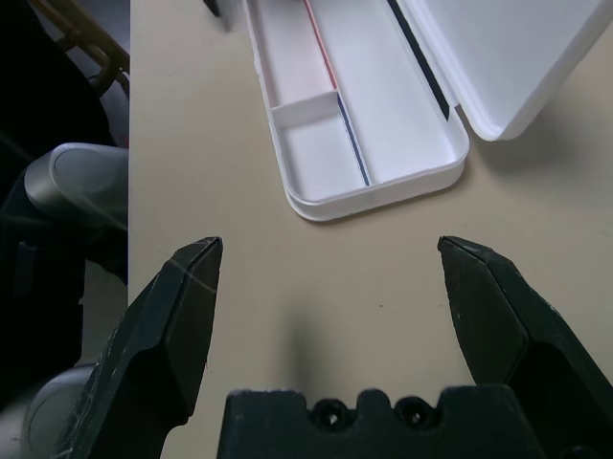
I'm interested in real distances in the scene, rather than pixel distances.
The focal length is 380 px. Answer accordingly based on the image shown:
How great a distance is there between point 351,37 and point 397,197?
10.9 centimetres

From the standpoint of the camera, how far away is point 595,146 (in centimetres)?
16.6

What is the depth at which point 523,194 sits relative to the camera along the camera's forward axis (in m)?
0.16

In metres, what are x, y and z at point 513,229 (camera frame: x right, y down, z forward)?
(0.089, 0.001, 0.157)

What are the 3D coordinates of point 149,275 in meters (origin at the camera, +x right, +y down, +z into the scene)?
(-0.074, 0.023, 0.184)

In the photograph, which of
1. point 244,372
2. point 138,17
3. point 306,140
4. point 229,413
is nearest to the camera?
point 229,413

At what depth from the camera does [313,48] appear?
22.4cm

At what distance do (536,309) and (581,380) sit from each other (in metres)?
0.02

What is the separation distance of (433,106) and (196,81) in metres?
0.14

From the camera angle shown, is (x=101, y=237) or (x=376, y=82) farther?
(x=101, y=237)

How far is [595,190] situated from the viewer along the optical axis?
0.16m

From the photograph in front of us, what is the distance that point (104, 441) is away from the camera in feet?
0.20

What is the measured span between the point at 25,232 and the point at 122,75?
0.99 m

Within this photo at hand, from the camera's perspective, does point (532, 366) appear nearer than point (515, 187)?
Yes

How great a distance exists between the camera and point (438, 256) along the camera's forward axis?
0.524ft

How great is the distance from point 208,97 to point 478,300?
19.5 cm

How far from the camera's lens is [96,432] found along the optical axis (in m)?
0.06

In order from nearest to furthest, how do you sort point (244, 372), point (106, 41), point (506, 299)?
point (506, 299) < point (244, 372) < point (106, 41)

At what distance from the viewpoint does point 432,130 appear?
0.18 metres

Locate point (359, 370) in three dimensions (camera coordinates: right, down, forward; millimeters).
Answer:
(23, 56, 147)

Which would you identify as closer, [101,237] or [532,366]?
[532,366]

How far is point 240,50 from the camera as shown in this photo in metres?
0.24

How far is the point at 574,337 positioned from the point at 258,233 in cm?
13.2
